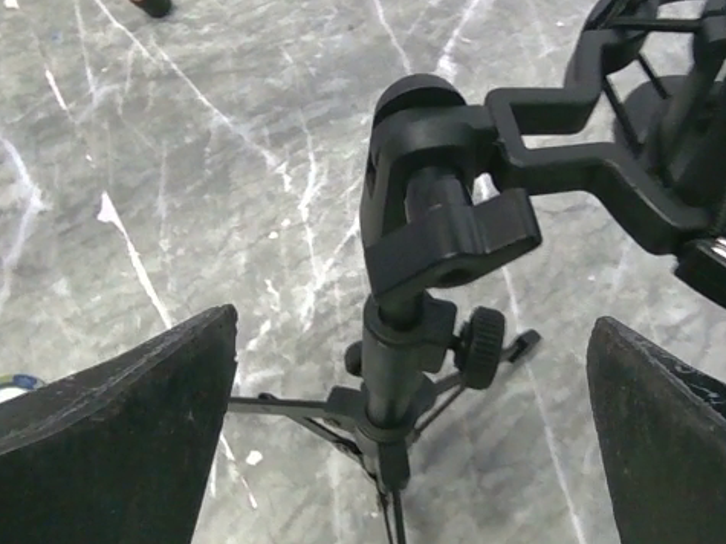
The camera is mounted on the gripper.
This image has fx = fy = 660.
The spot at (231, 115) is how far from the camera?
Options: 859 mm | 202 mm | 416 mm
416 mm
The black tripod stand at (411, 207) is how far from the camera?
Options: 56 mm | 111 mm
111 mm
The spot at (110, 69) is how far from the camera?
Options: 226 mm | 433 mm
433 mm
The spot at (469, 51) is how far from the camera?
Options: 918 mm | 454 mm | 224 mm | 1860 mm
454 mm
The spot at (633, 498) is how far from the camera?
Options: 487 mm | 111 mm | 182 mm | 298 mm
111 mm
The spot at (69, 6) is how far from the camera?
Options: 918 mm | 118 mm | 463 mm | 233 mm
463 mm
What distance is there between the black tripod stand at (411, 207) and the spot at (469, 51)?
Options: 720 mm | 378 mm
378 mm
